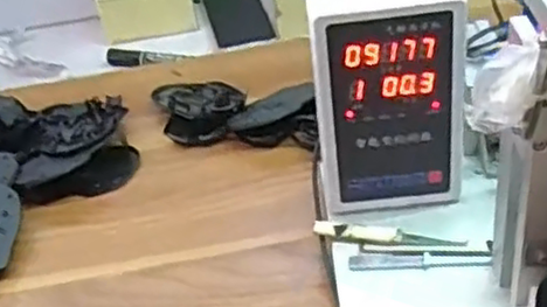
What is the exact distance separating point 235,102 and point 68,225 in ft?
0.704

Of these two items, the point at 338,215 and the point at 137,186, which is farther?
the point at 137,186

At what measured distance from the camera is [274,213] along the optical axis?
2.329 feet

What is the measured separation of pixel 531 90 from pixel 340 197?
0.809 ft

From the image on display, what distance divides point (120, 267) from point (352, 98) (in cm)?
25.1

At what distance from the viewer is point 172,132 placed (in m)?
0.808

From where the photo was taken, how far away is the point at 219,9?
1068 millimetres

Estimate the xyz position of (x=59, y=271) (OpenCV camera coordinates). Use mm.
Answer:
(-184, 101, 674)

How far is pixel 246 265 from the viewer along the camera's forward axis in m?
0.657

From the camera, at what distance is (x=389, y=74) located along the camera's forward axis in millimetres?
574

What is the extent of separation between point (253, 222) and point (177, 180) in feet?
0.318

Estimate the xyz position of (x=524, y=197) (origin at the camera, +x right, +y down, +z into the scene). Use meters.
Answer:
(0.149, 0.026, 0.471)

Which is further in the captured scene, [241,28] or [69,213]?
[241,28]

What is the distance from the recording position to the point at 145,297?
25.04 inches

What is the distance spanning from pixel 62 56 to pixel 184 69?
200mm

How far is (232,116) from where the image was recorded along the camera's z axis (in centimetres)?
79.5

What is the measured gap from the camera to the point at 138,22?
102.3 centimetres

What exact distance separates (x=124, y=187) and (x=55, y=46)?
370 mm

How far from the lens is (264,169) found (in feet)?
2.474

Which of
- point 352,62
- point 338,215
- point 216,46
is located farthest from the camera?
point 216,46

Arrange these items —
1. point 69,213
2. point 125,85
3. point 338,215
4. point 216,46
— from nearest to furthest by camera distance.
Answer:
point 338,215
point 69,213
point 125,85
point 216,46

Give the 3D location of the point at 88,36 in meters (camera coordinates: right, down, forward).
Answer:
(-0.239, -0.151, 1.033)
